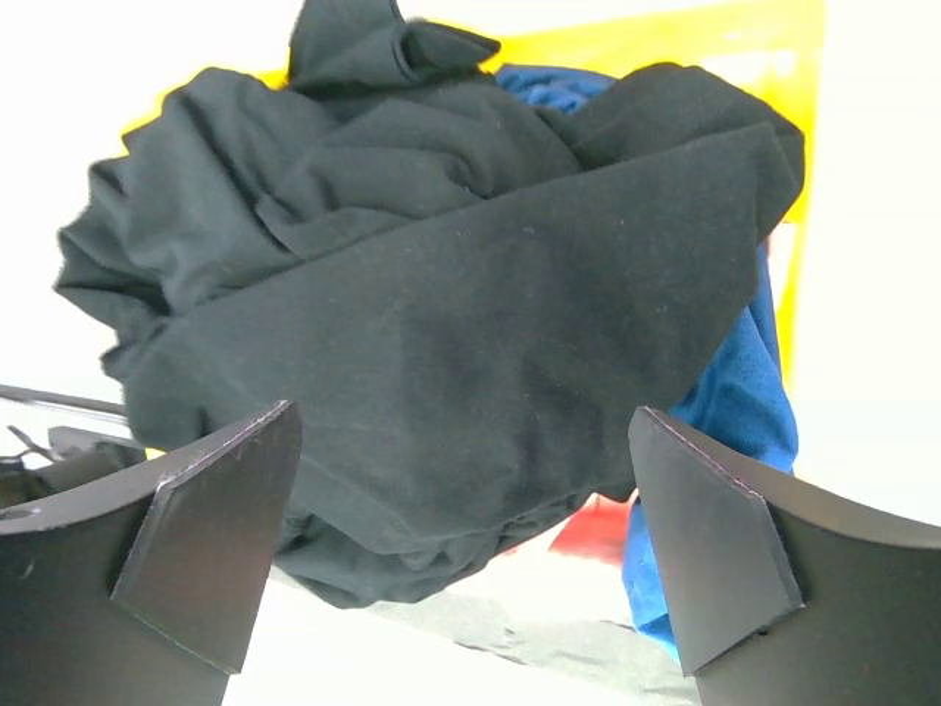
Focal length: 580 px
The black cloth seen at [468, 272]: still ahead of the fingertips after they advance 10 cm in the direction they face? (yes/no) no
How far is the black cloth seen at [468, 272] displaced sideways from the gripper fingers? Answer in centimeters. 0.1 right
